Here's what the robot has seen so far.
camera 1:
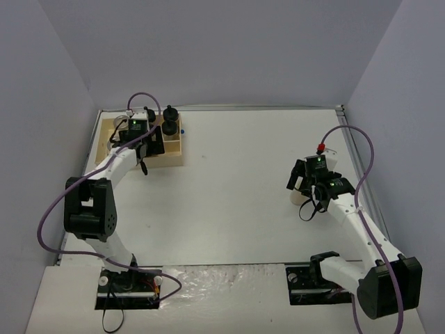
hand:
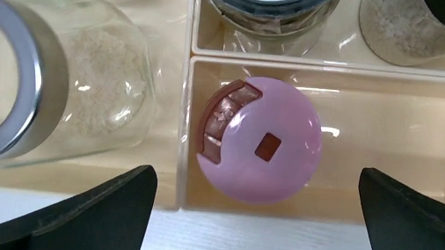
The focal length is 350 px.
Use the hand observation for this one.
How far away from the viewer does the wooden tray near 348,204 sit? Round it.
21 cm
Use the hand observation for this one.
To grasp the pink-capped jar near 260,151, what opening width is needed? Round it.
4 cm
